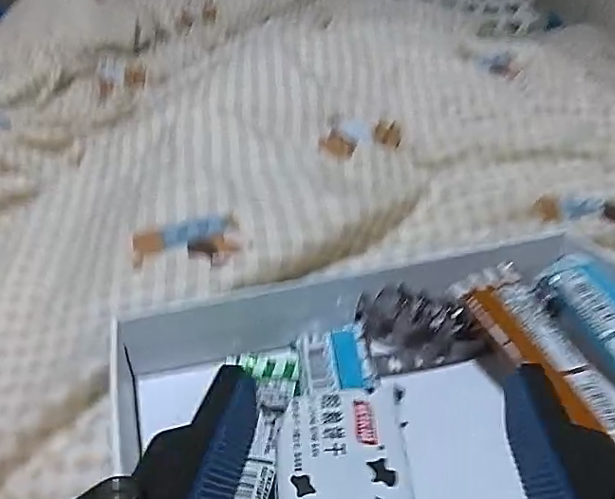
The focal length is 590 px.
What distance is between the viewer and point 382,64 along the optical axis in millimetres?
551

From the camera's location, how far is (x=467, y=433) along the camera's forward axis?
240mm

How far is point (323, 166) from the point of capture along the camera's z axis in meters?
0.449

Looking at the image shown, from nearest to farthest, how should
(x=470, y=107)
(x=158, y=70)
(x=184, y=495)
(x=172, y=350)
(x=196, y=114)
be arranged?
(x=184, y=495) < (x=172, y=350) < (x=196, y=114) < (x=470, y=107) < (x=158, y=70)

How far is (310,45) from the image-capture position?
552mm

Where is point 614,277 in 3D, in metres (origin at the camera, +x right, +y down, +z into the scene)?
(0.167, 0.016, 0.287)

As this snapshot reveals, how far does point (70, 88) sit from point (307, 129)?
0.369 meters

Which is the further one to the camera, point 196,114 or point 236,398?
point 196,114

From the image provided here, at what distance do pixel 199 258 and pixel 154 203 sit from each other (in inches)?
2.87

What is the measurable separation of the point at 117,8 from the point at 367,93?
500 millimetres

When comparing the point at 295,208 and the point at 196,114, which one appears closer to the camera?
the point at 295,208

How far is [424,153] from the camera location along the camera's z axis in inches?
19.19

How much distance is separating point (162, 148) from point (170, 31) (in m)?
0.563

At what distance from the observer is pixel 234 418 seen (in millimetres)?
104

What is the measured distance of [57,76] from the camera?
690 mm

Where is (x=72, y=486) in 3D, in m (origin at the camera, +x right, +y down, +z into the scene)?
(-0.112, 0.109, 0.241)

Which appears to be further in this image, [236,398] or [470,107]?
[470,107]

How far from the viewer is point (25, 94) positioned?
2.156 feet

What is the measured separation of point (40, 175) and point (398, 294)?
1.264 ft

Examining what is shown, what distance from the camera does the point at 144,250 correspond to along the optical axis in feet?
1.167

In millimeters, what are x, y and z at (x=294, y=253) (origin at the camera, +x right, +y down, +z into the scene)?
(-8, 3, 345)

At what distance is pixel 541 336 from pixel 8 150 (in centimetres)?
49.5

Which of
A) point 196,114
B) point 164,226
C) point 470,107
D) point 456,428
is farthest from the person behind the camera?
point 470,107
